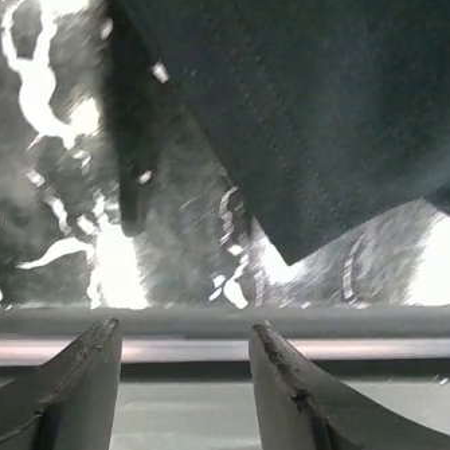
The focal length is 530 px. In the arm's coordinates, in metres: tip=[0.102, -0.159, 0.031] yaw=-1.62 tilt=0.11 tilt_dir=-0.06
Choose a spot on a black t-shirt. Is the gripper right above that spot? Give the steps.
Black t-shirt: at (364, 92)
Spot straight below the gripper: (185, 277)
Gap right in the picture ≈ 0.042 m
Gap up in the picture ≈ 0.064 m
Picture right, in the arm's axes = (cos(yaw), sin(yaw)) = (cos(-1.62), sin(-1.62)) = (-0.049, -0.999)
Picture up, in the arm's axes = (-sin(yaw), cos(yaw)) = (0.999, -0.049)
Move = gap right * picture right + gap up * picture up = 0.042 * (-0.049, -0.999) + 0.064 * (0.999, -0.049) = (0.062, -0.045) m
Target = tip + move = (0.102, -0.159) + (0.062, -0.045) = (0.164, -0.204) m
Length of the move = sqrt(0.062^2 + (-0.045)^2) = 0.077 m
Lined up (within 0.02 m)? 0.077 >= 0.02, so no
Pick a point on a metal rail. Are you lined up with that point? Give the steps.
Metal rail: at (191, 353)
Spot straight below the gripper: (185, 277)
Gap right in the picture ≈ 0.003 m
Gap up in the picture ≈ -0.045 m
Picture right, in the arm's axes = (cos(yaw), sin(yaw)) = (cos(-1.62), sin(-1.62)) = (-0.049, -0.999)
Picture up, in the arm's axes = (-sin(yaw), cos(yaw)) = (0.999, -0.049)
Move = gap right * picture right + gap up * picture up = 0.003 * (-0.049, -0.999) + (-0.045) * (0.999, -0.049) = (-0.045, -0.001) m
Target = tip + move = (0.102, -0.159) + (-0.045, -0.001) = (0.057, -0.160) m
Length of the move = sqrt((-0.045)^2 + (-0.001)^2) = 0.045 m
Lined up (within 0.02 m)? 0.045 >= 0.02, so no
